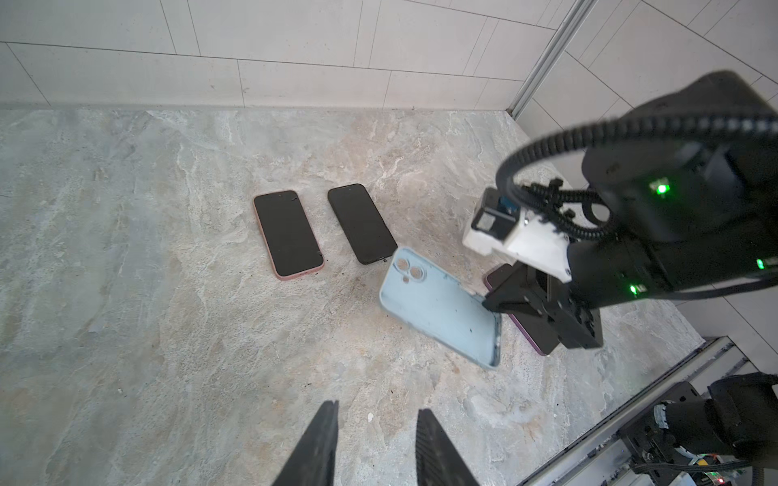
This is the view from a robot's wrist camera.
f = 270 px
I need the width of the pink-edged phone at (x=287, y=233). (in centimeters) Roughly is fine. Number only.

7

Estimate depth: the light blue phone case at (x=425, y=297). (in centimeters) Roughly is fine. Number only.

29

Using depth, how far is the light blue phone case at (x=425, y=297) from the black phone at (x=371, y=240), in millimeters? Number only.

183

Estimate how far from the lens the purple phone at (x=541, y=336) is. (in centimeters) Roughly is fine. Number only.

44

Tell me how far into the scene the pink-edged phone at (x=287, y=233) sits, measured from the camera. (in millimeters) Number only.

416

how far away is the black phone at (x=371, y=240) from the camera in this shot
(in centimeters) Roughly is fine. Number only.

45

